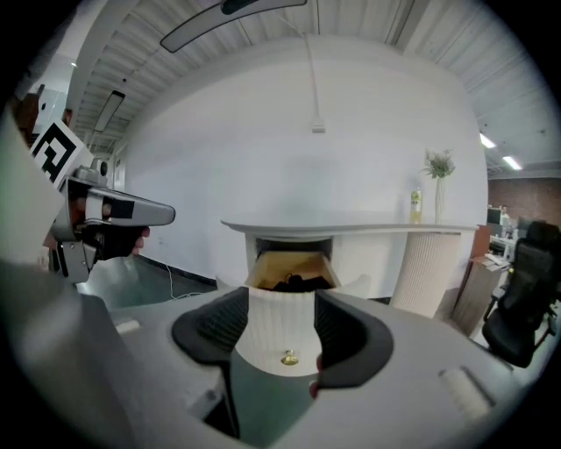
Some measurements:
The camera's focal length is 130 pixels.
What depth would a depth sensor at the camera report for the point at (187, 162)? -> Approx. 40.7 in
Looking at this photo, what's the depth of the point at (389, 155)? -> Approx. 27.5 in
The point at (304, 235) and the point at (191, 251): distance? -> Approx. 52.4 in
